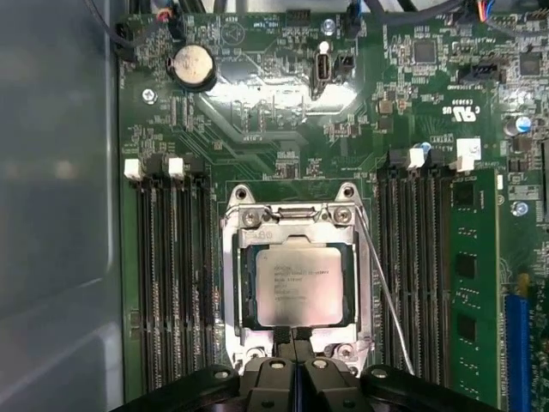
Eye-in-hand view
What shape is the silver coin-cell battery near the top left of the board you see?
It is round, like a flat disc.
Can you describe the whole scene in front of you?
I'm looking down at a green circuit board with a processor held in a metal socket frame near the middle. Dark memory slots run along both sides of the socket, and a green memory module sits on the right. My black gripper is at the bottom edge, and a plain grey metal surface is on the left.
I want to know how far the cpu at (300,286) is from the camera. Give it in metres. Number only.
0.169
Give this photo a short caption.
A black gripper reaches toward a processor on a green motherboard.
